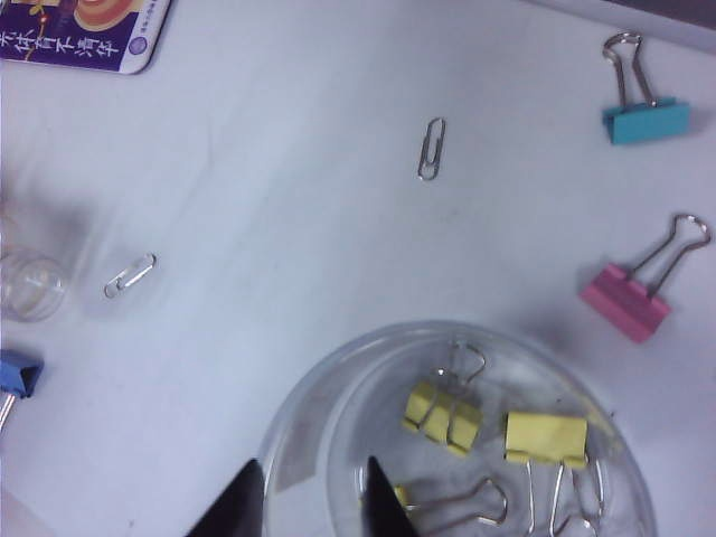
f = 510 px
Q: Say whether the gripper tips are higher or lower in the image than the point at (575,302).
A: In the image, the gripper tips appear lower than the point at (575,302).
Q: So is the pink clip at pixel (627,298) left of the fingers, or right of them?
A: Right, as far as I can tell.
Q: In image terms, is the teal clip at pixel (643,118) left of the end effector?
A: No.
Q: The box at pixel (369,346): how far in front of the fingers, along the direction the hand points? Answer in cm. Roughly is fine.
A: I'd say 9 centimeters.
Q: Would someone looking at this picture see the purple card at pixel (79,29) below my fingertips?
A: No.
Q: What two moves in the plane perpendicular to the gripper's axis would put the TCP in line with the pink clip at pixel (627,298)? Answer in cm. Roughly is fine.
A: It's 10 centimeters to the right and 2 centimeters down in the gripper's frame.
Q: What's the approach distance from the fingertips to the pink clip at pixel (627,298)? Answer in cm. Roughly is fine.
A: I'd say 9 centimeters.
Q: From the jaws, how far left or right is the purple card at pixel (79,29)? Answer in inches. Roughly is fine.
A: Probably 6 inches to the left.
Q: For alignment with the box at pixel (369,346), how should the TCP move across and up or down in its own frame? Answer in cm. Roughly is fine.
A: The sideways and vertical offset from the gripper's axis to the box at pixel (369,346) is 1 centimeter to the right and 5 centimeters down.
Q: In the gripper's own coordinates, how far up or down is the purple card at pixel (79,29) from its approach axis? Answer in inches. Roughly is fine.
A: Go 2 inches up.
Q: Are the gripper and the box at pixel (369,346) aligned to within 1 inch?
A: No.
